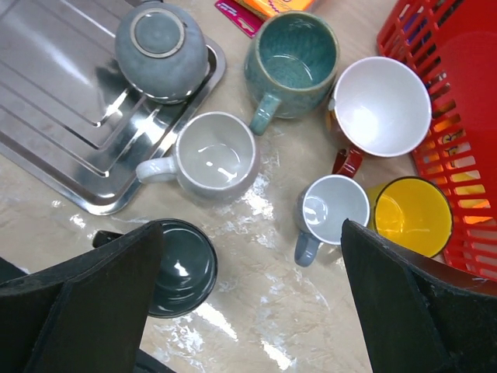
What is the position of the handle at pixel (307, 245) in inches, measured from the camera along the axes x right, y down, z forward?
(2.1, 2.2, 12.3)
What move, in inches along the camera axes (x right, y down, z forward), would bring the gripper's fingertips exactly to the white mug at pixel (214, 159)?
(-1.8, -2.2, 8.6)
